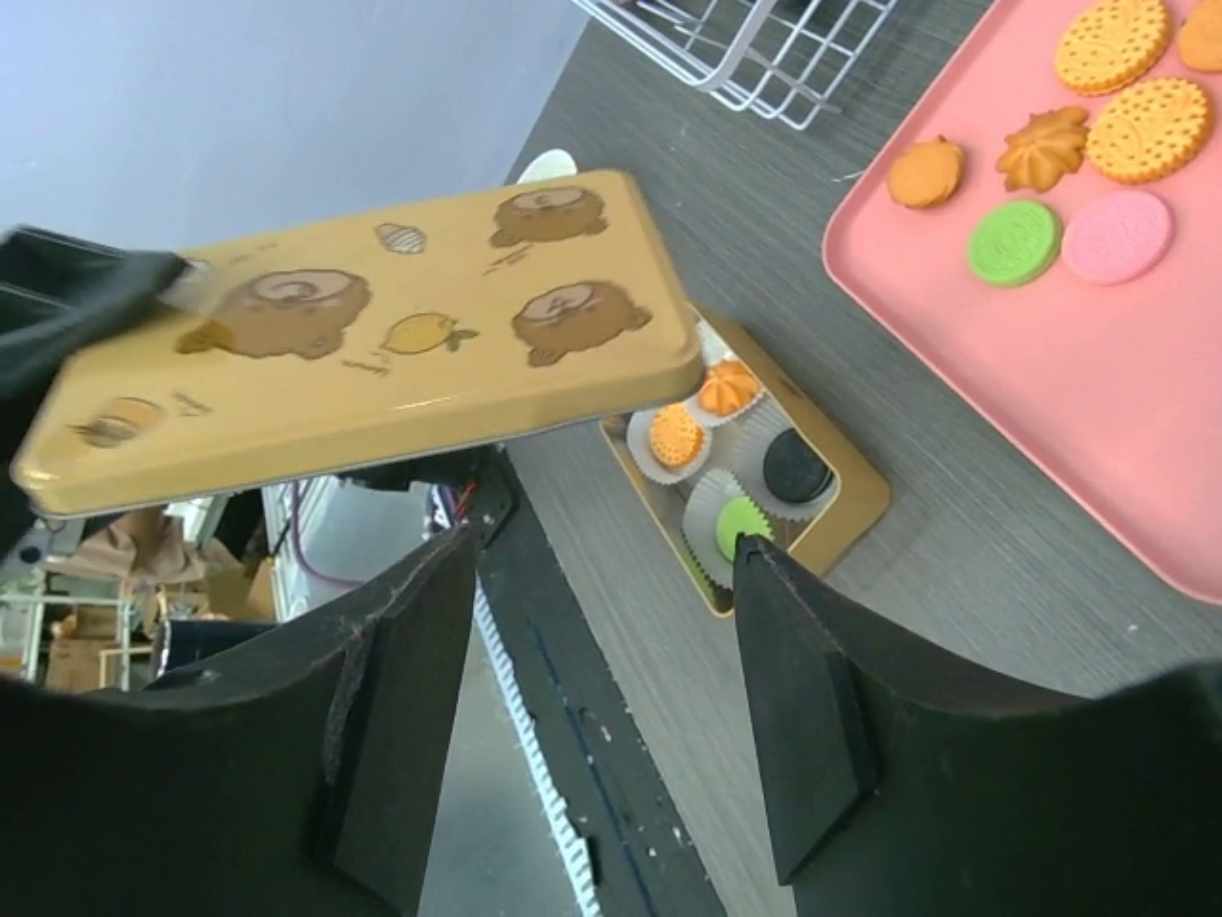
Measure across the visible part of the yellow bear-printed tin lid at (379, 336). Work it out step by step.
True size ≈ 18.4 cm
Edge pixels: (46, 403), (677, 277)
Size in the image = sqrt((677 - 46)^2 + (403 - 277)^2) = 643 px
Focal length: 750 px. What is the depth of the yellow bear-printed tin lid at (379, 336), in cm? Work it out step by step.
Distance = focal length * true size / size in the image = 750 * 18.4 / 643 = 21.5 cm
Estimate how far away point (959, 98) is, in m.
0.427
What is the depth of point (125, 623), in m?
3.497
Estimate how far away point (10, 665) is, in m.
3.267
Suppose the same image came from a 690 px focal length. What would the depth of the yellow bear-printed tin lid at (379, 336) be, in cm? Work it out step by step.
Distance = focal length * true size / size in the image = 690 * 18.4 / 643 = 19.7 cm
